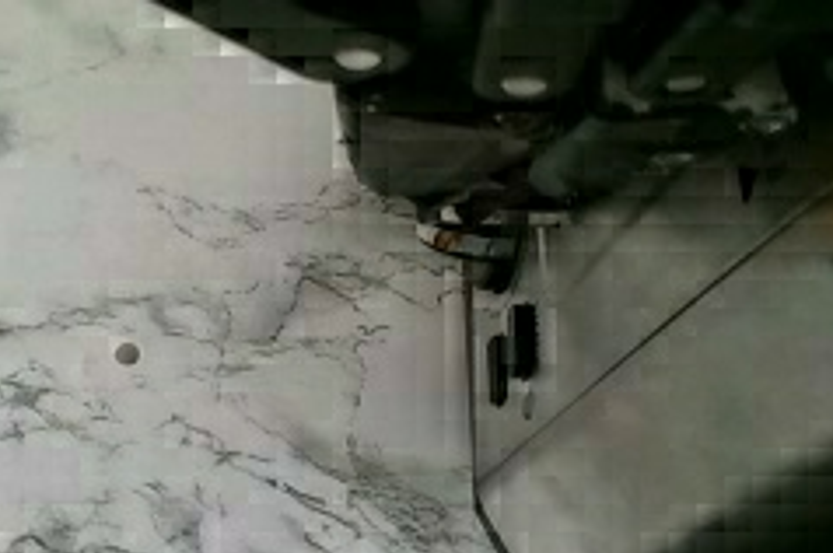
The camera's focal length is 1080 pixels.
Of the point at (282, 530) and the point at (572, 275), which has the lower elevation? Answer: the point at (282, 530)
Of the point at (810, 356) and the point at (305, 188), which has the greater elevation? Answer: the point at (810, 356)
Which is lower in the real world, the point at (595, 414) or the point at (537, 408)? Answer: the point at (537, 408)
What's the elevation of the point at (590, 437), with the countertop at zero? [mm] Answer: 83 millimeters
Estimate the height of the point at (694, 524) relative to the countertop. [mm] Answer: 94 millimeters
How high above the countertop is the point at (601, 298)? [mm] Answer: 96 millimeters
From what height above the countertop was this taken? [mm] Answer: 257 millimeters
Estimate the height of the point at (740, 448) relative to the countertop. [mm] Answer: 116 millimeters
